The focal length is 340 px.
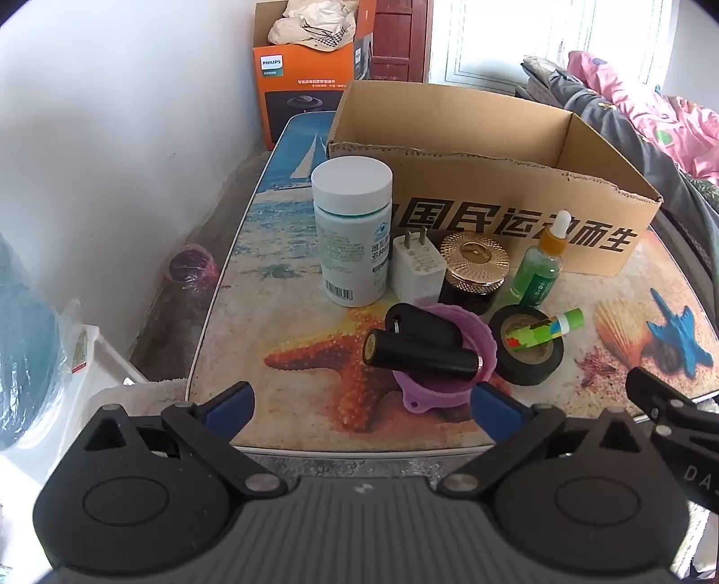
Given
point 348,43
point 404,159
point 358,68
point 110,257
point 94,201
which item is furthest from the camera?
point 358,68

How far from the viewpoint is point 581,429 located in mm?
75

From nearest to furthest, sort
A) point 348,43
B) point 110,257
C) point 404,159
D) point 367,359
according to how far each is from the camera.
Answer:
point 367,359
point 404,159
point 110,257
point 348,43

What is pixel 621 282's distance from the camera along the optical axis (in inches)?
11.56

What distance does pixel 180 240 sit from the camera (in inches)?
38.64

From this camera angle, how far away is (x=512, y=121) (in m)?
0.367

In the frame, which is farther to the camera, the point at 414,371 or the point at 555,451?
the point at 414,371

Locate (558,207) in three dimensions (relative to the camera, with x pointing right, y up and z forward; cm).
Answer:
(16.3, 8.3, 23.6)

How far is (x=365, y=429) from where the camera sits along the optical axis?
21.0 cm

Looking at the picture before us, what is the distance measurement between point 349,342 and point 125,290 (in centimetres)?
79.5

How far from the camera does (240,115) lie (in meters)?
1.215

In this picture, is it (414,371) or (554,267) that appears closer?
(414,371)

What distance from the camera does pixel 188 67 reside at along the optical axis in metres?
0.782

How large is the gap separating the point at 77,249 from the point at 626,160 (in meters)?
0.971

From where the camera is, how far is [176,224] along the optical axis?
0.941 m

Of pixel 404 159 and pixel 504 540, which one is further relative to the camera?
pixel 404 159

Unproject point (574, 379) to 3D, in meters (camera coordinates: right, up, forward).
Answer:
(0.170, -0.058, 0.226)

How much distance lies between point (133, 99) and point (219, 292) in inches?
30.87

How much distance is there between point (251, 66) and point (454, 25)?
1182 millimetres

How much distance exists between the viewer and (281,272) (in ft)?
0.974

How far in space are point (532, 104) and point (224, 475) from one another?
0.485m

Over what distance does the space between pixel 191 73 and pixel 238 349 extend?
108.9 cm

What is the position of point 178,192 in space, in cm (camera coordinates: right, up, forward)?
(-59.2, 37.0, 92.3)
